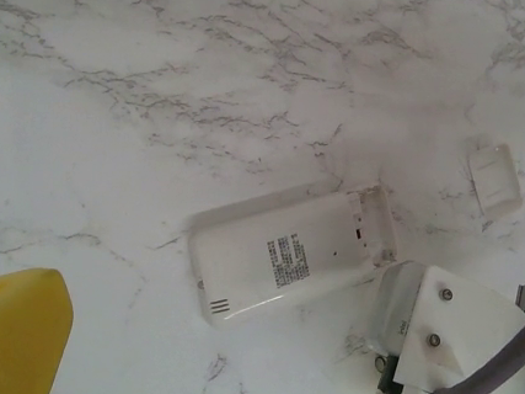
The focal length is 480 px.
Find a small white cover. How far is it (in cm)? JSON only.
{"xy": [493, 179], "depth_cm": 37.7}
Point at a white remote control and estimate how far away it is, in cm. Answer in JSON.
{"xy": [284, 269], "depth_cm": 26.0}
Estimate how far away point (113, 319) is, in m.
0.232
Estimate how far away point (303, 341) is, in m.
0.280
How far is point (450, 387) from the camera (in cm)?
19.1
